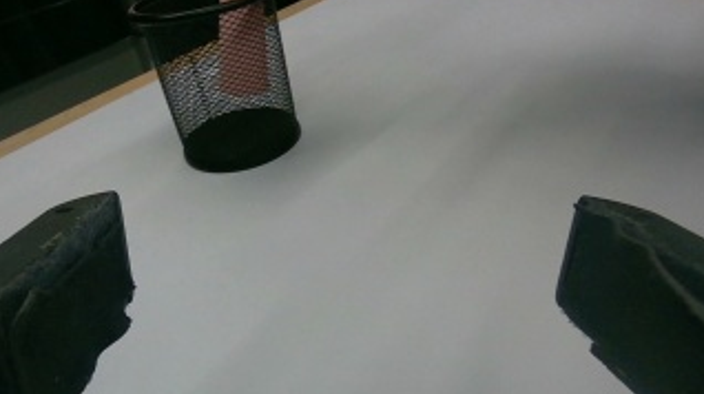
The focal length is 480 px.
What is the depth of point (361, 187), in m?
0.277
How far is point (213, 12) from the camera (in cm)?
25.0
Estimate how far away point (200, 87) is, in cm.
28.2
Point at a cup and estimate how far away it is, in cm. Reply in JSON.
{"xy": [211, 36], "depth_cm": 26.2}
